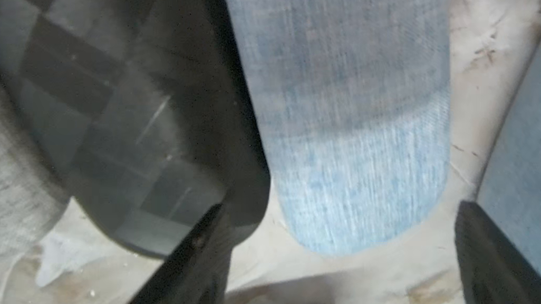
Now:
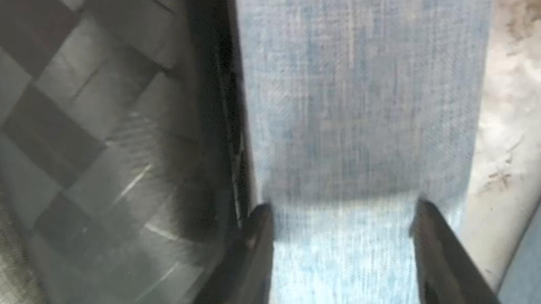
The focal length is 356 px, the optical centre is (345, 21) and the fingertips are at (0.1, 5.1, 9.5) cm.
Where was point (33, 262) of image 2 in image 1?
[24, 110]
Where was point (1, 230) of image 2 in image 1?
out of view
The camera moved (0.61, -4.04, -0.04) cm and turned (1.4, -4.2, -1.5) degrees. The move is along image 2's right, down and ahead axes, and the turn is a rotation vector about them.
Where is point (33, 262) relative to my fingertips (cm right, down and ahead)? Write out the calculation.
In image 1: (24, 110)
Lens distortion: small
Without the rotation = (24, 110) rotated by (-1.4, 4.2, 1.5) degrees = (65, 106)
Parallax in y = 106 - 262 = -156 px
Pixels from centre = 106 - 21 = 85 px
Depth = (focal length · move down - pixels from centre · move ahead) / parallax = (356 · (-4.04) - 85 · (-0.04)) / (-156) = (-1438.24 - (-3.4)) / (-156) = -1434.84 / (-156) = 9.2 cm
Right of the camera ≈ -8.1 cm
Down from the camera ≈ 5.9 cm
From the fingertips = (right, down, depth) - fingertips = (-8.1, 5.9, 9.2) - (0.1, 5.1, 9.5) = (-8.2, 0.8, -0.3) cm
Between the fingers? no
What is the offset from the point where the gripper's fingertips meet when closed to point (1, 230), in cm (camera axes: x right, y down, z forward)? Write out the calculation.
In image 1: out of view, so can't triangulate
Estimated depth ≈ 9.3 cm
Right of the camera ≈ -9.1 cm
Down from the camera ≈ 5.1 cm
From the fingertips = (right, down, depth) - fingertips = (-9.1, 5.1, 9.3) - (0.1, 5.1, 9.5) = (-9.2, 0.0, -0.2) cm
Between the fingers? no
